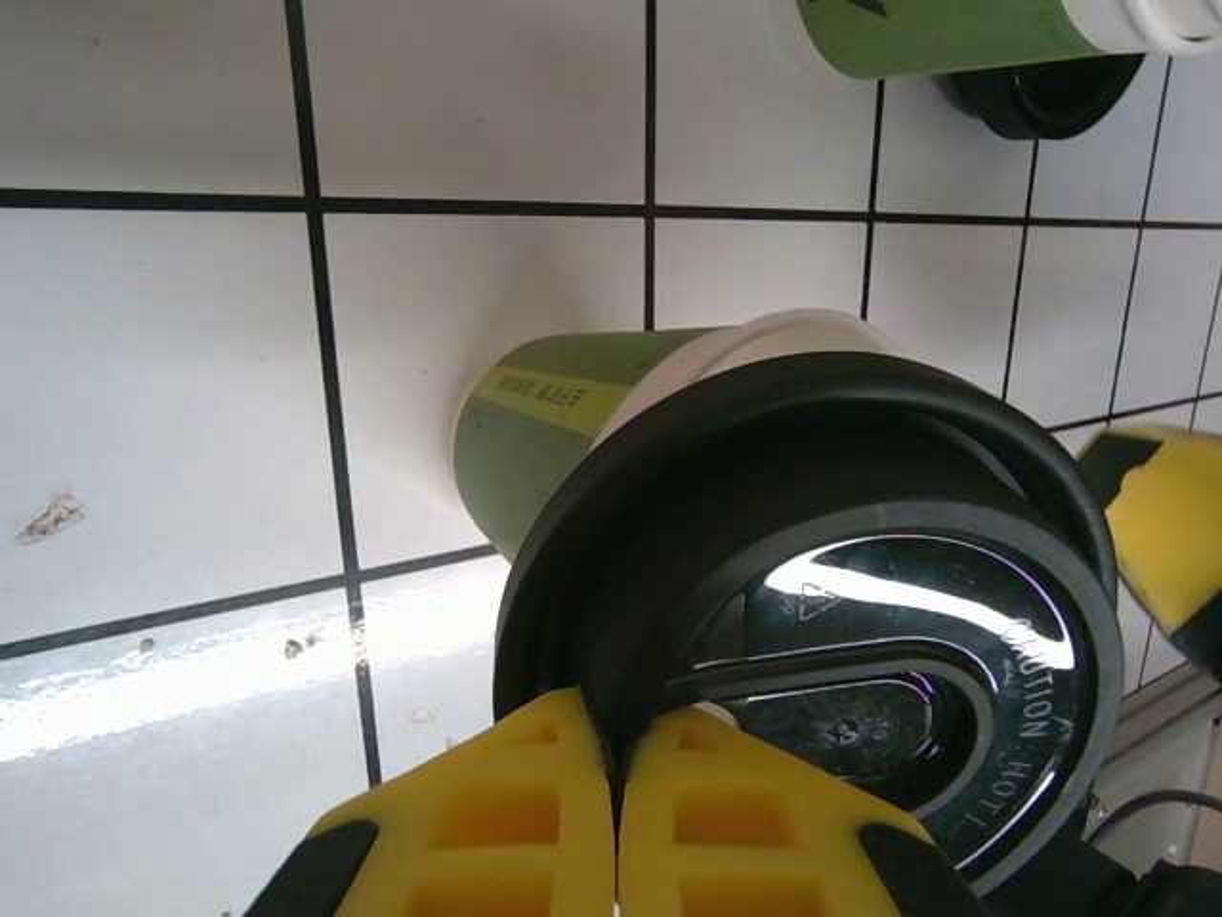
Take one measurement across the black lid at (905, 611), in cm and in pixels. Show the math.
Actual size ~ 7.5 cm
Edge pixels: (560, 490), (1119, 686)
Size in pixels = sqrt((1119 - 560)**2 + (686 - 490)**2) = 592 px
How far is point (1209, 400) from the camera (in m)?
0.464
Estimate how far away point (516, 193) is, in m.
0.211
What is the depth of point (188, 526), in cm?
18.8
